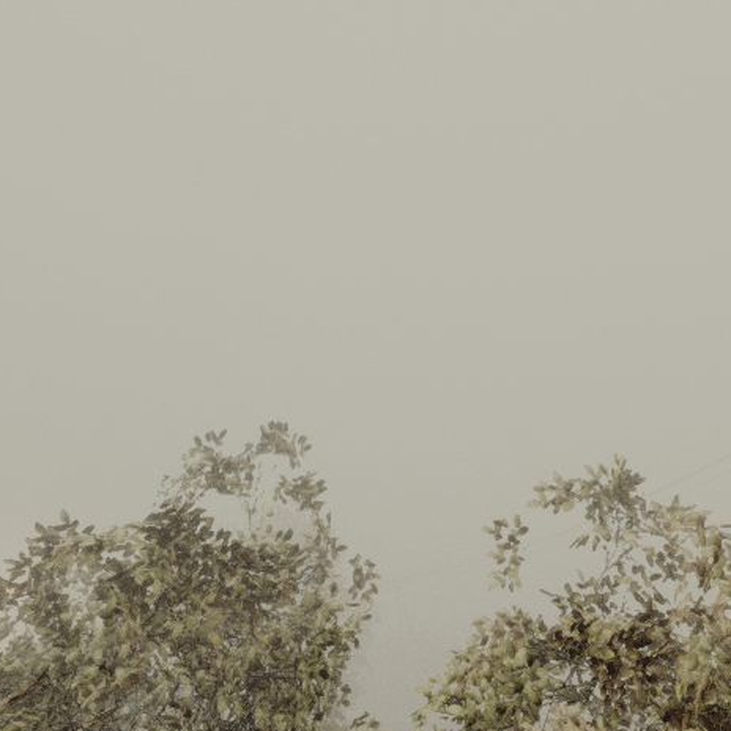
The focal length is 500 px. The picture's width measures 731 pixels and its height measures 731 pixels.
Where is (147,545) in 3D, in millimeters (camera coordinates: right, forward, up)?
(-2093, 4648, -1780)

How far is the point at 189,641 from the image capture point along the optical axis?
471 centimetres

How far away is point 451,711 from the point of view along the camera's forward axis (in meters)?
2.40

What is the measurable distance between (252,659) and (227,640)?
2575 mm

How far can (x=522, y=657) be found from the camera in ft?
8.36

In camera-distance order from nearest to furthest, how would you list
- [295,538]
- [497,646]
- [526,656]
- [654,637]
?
[526,656]
[654,637]
[497,646]
[295,538]

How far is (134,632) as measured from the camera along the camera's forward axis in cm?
411

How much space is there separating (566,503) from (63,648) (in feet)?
18.0

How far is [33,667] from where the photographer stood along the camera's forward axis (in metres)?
5.38

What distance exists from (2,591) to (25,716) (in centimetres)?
305

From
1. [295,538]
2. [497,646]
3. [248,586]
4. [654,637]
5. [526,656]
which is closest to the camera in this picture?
[526,656]

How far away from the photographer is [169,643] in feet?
16.2

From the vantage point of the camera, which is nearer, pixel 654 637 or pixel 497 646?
pixel 654 637

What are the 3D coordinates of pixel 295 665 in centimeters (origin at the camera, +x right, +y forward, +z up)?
(-65, 440, -281)

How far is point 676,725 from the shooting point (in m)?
2.41

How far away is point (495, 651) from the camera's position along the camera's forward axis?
13.6 ft

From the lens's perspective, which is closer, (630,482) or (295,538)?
(630,482)

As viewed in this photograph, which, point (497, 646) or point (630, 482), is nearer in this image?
point (497, 646)

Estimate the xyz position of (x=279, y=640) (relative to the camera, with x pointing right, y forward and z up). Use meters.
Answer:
(-0.93, 5.20, -3.03)

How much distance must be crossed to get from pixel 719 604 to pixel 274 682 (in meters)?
3.93

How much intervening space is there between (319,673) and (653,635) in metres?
2.42
